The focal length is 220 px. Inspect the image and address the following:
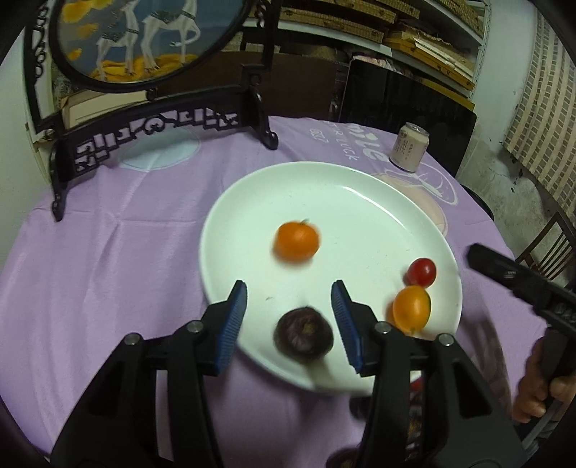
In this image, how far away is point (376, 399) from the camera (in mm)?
44

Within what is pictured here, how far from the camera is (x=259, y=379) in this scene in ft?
0.422

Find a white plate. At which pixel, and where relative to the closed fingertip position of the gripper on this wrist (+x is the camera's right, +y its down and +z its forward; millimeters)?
[360,202], offset (92, -68, 138)

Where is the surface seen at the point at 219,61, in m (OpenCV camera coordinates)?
(-0.302, -0.739, 0.739)

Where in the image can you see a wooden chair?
(551,245)

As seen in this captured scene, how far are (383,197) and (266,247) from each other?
16.7 centimetres

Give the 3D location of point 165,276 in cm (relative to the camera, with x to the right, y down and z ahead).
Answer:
(-10.8, 4.2, 17.1)

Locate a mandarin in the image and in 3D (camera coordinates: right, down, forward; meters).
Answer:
(297, 245), at (0.008, 0.013, 0.175)

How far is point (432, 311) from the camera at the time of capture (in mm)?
168

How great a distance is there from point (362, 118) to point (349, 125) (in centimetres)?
55.0

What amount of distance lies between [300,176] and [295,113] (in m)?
0.839

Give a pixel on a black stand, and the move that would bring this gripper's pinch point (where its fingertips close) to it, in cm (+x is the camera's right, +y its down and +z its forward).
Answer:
(151, 126), offset (-21.4, -19.6, 14.4)

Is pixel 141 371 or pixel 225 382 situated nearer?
pixel 141 371

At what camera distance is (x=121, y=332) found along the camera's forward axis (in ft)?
0.408

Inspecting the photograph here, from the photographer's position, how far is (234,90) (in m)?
0.311

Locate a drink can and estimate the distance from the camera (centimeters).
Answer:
[409,146], 35.6 centimeters

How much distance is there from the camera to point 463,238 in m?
0.268

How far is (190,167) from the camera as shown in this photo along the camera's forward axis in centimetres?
29.2

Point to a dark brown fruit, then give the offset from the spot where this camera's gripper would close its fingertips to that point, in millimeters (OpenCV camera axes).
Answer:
[303,337], offset (10, 34, -2)

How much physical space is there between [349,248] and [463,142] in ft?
4.830

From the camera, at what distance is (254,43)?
744mm

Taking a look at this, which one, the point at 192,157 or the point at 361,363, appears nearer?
the point at 361,363

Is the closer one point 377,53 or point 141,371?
point 141,371
